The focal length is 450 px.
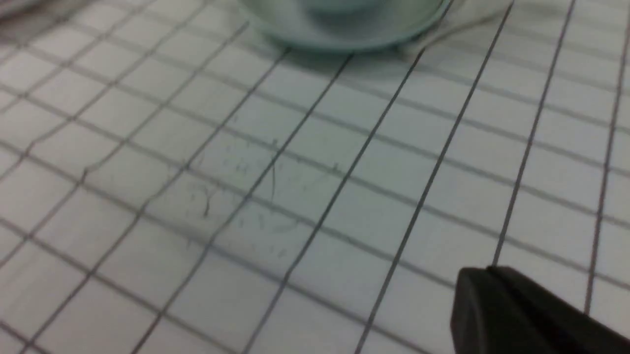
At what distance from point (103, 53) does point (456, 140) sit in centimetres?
27.6

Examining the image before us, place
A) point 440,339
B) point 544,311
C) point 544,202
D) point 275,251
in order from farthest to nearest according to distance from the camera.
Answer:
1. point 544,202
2. point 275,251
3. point 440,339
4. point 544,311

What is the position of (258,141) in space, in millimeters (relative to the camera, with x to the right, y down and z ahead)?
(-44, -29, 296)

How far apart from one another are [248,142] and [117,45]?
15.4 cm

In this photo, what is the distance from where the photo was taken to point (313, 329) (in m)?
0.217

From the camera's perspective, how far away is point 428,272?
23.8cm

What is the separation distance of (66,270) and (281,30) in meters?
0.218

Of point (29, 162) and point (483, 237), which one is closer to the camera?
point (483, 237)

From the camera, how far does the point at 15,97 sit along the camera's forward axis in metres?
0.321

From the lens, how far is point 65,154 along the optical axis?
11.34 inches

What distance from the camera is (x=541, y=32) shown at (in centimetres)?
37.2

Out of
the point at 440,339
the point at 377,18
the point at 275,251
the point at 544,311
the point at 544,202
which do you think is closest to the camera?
the point at 544,311

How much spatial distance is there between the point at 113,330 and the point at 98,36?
25.5 centimetres

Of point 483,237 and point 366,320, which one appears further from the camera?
point 483,237

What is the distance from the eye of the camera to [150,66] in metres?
0.342

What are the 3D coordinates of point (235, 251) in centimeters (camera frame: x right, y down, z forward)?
(-4.9, 3.7, 24.5)

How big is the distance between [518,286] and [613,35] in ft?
1.208

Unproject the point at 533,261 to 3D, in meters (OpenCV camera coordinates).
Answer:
(0.113, 0.041, 0.243)

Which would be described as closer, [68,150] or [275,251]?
[275,251]

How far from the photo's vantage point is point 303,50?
0.355m

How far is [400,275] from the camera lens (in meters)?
0.237

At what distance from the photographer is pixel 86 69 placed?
1.113 feet

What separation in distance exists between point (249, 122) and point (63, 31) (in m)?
0.192
